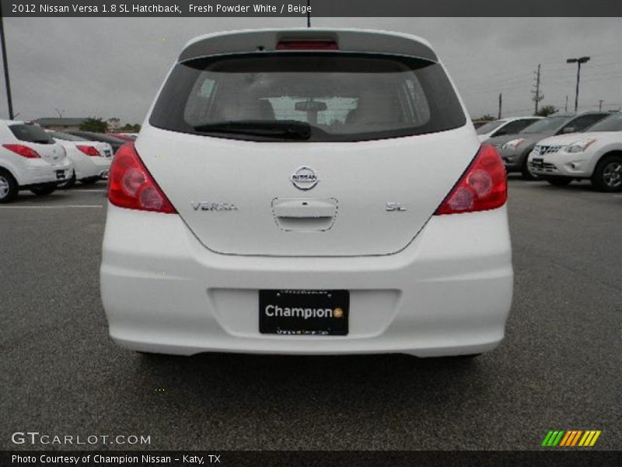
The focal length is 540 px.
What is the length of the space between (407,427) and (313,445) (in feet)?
1.32

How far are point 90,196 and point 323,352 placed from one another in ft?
32.7

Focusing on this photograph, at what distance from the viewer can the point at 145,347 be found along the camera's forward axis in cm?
214

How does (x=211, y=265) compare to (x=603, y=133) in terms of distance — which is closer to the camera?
(x=211, y=265)

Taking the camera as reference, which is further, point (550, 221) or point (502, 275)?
point (550, 221)

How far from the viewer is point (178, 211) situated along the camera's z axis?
209 cm

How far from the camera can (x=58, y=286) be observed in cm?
421

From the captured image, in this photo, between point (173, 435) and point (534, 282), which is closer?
point (173, 435)

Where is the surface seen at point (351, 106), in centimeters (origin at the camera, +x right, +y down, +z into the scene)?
(17, -52, 224)

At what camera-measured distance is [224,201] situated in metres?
2.05

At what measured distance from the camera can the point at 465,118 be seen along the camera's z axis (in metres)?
2.24

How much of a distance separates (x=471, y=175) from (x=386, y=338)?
2.35 ft

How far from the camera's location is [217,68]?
7.54ft

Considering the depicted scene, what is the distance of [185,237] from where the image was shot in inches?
81.8

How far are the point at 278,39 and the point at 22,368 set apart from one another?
2.04 meters

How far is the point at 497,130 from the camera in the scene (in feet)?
47.6

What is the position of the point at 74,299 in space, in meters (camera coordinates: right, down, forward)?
(-1.69, 0.47, 3.87)

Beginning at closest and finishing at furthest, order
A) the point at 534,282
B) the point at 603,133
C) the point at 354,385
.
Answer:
the point at 354,385, the point at 534,282, the point at 603,133

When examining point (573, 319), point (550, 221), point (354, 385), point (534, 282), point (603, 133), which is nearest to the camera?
point (354, 385)

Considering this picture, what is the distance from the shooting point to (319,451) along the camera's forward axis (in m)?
2.05

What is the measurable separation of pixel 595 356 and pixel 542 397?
0.64 meters

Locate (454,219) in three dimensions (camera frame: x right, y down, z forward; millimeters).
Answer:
(554, -53, 2096)

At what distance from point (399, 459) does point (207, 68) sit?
1742 millimetres
